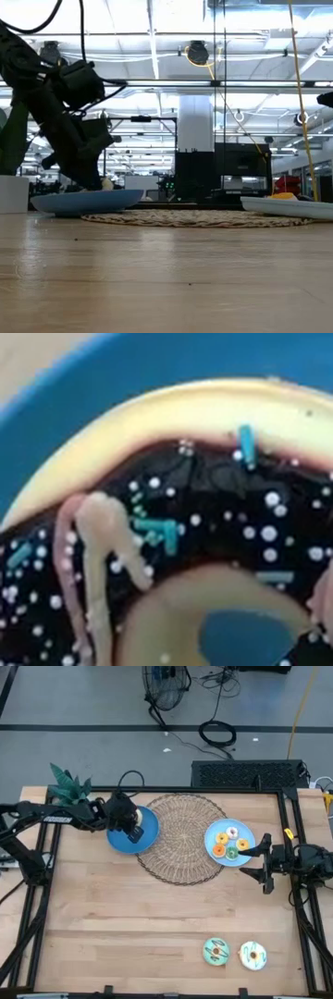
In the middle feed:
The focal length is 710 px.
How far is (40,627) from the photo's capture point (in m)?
0.10

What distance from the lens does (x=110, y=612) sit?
0.10 m

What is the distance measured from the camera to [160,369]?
0.432ft

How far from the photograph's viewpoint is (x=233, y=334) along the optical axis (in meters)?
0.13

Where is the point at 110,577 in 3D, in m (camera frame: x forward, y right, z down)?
(0.098, -0.007, 0.010)

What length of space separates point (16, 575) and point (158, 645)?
0.02m

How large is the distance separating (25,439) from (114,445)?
0.04 meters

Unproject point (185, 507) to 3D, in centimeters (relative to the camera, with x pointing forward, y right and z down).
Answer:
(9.3, 0.3, 0.1)

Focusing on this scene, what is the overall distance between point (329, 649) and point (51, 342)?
11.2 centimetres

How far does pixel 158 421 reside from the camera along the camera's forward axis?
0.10m

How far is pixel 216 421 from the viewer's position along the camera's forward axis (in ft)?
0.31

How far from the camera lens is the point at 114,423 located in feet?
0.34

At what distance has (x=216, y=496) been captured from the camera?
9.1 cm

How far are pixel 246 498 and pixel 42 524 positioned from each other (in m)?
0.03

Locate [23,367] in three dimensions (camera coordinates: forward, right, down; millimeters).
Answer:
(175, -32, -31)

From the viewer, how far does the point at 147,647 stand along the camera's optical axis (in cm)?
10.3
